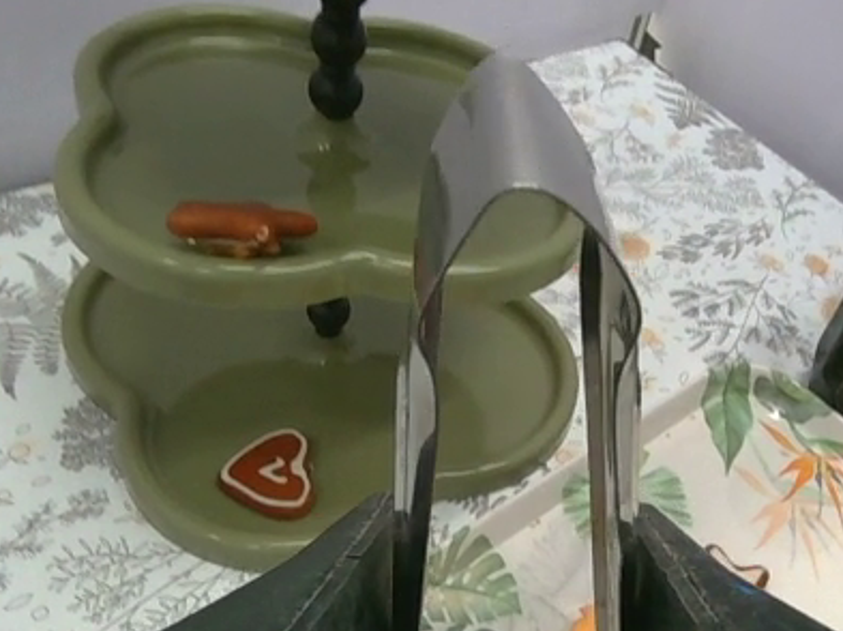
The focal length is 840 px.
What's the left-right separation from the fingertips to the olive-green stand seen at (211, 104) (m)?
Left: 0.141 m
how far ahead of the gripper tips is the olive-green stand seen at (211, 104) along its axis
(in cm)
About 26.9 cm
